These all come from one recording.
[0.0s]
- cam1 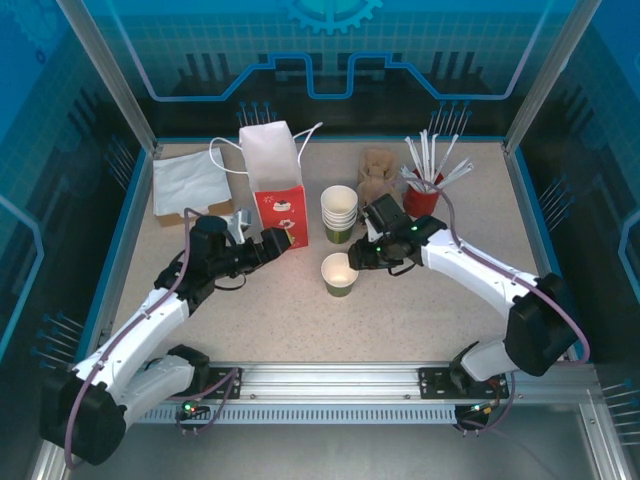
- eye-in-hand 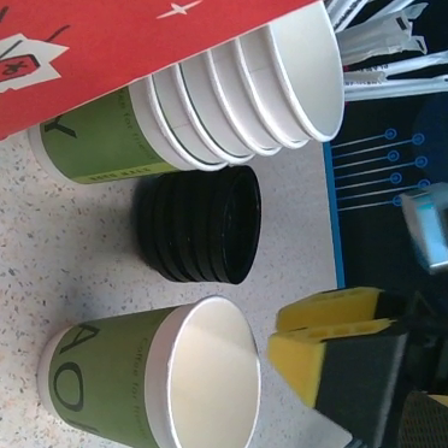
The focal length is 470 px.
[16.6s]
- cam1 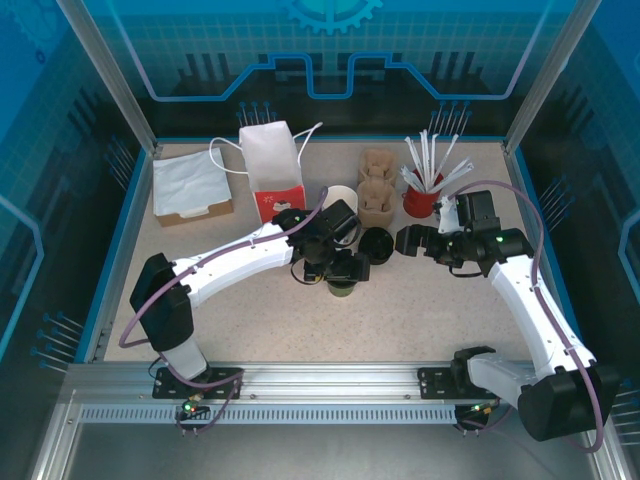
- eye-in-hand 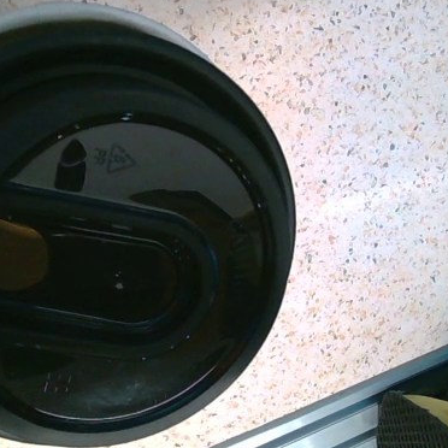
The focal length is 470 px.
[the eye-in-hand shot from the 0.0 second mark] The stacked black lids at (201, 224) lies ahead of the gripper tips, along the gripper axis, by 22.6 centimeters.
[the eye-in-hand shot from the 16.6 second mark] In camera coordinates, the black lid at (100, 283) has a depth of 9.1 centimeters.
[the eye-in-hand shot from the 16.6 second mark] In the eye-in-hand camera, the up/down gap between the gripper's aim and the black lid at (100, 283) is 2.5 centimeters up.
